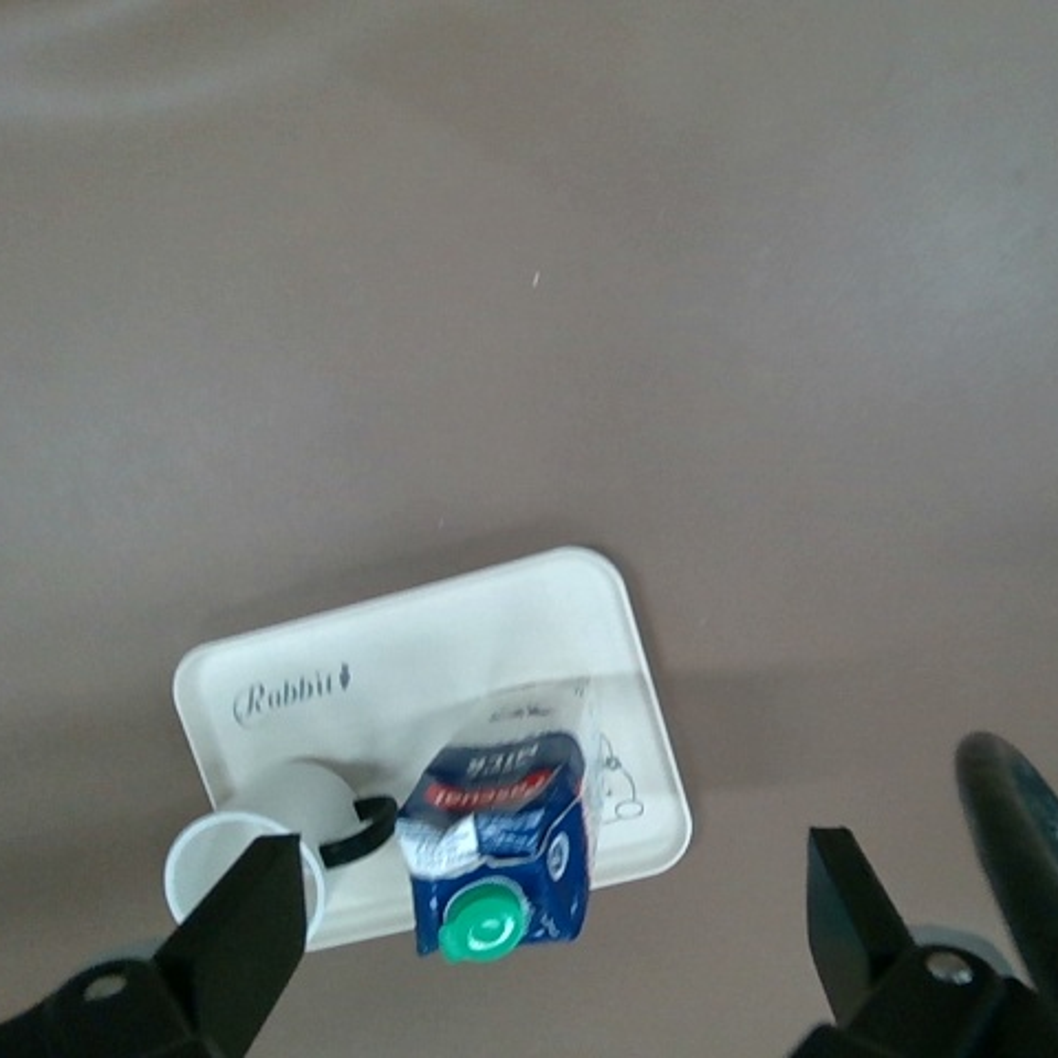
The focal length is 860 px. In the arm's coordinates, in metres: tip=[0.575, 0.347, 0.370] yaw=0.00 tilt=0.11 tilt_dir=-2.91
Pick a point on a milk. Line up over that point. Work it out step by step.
Milk: pixel (499, 829)
Spot straight below the gripper: (652, 544)
Offset right in the image ≈ -0.054 m
Offset up in the image ≈ -0.091 m
Image right, in the arm's axes = (cos(yaw), sin(yaw)) = (cos(0.00), sin(0.00)) = (1.000, 0.000)
Image up, in the arm's axes = (-sin(yaw), cos(yaw)) = (0.000, 1.000)
Move = offset right × image right + offset up × image up = -0.054 × (1.000, 0.000) + (-0.091) × (0.000, 1.000) = (-0.054, -0.091) m
Target = tip + move = (0.575, 0.347) + (-0.054, -0.091) = (0.521, 0.256) m
Distance to move = √((-0.054)² + (-0.091)²) = 0.106 m
Lined up already (within 0.02 m)? 0.106 ≥ 0.02, so no
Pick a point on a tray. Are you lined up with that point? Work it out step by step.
Tray: pixel (563, 618)
Spot straight below the gripper: (652, 544)
Offset right in the image ≈ -0.055 m
Offset up in the image ≈ -0.047 m
Image right, in the arm's axes = (cos(yaw), sin(yaw)) = (cos(0.00), sin(0.00)) = (1.000, 0.000)
Image up, in the arm's axes = (-sin(yaw), cos(yaw)) = (0.000, 1.000)
Move = offset right × image right + offset up × image up = -0.055 × (1.000, 0.000) + (-0.047) × (0.000, 1.000) = (-0.055, -0.047) m
Target = tip + move = (0.575, 0.347) + (-0.055, -0.047) = (0.520, 0.300) m
Distance to move = √((-0.055)² + (-0.047)²) = 0.072 m
Lined up (within 0.02 m)? 0.072 ≥ 0.02, so no
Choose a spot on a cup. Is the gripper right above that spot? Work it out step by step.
Cup: pixel (289, 803)
Spot straight below the gripper: (652, 544)
Offset right in the image ≈ -0.214 m
Offset up in the image ≈ -0.149 m
Image right, in the arm's axes = (cos(yaw), sin(yaw)) = (cos(0.00), sin(0.00)) = (1.000, 0.000)
Image up, in the arm's axes = (-sin(yaw), cos(yaw)) = (0.000, 1.000)
Move = offset right × image right + offset up × image up = -0.214 × (1.000, 0.000) + (-0.149) × (0.000, 1.000) = (-0.214, -0.149) m
Target = tip + move = (0.575, 0.347) + (-0.214, -0.149) = (0.361, 0.198) m
Distance to move = √((-0.214)² + (-0.149)²) = 0.261 m
Lined up (within 0.02 m)? 0.261 ≥ 0.02, so no
